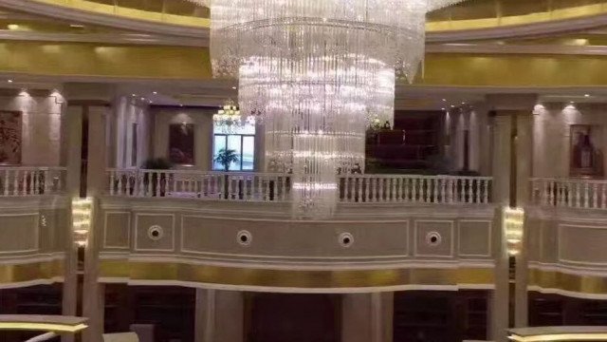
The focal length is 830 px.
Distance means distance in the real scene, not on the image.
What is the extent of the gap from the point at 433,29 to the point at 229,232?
12.4ft

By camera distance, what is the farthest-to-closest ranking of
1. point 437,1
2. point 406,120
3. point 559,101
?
point 406,120, point 559,101, point 437,1

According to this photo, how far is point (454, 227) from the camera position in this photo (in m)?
11.6

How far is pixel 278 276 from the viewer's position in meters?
11.1

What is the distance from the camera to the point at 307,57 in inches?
229

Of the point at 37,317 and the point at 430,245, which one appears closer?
the point at 37,317

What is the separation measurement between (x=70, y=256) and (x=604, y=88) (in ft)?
24.3

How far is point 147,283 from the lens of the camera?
11.5 metres

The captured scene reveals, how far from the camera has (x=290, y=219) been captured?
11.0 meters

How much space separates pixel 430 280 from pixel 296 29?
665cm

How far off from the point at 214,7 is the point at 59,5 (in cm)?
325

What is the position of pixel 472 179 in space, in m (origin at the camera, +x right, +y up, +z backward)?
(2.35, -0.11, -11.55)

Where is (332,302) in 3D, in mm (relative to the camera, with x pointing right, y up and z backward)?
(506, -2298, -14547)

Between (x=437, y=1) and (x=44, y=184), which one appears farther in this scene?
(x=44, y=184)

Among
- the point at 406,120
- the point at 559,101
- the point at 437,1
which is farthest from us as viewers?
the point at 406,120

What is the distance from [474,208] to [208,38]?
4402 millimetres

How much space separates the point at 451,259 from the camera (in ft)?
37.8

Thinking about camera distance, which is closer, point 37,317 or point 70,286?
point 37,317

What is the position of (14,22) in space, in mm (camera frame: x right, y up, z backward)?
(-3465, 1781, -9977)

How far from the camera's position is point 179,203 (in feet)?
37.4

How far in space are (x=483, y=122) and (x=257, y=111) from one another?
26.4 feet

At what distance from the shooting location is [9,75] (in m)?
10.6

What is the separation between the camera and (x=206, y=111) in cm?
1609
